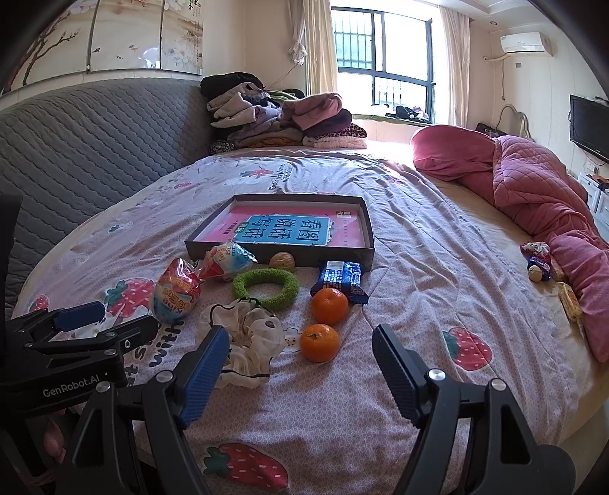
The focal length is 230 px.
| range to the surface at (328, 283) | 272mm |
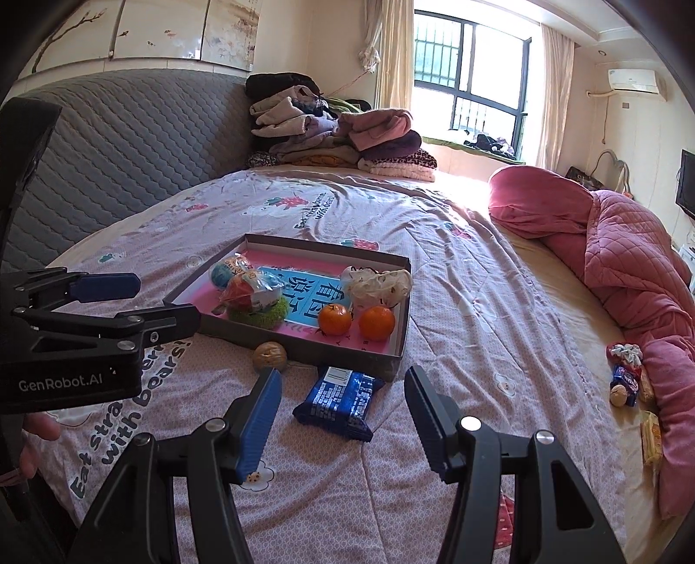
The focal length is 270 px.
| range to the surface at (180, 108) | 706mm |
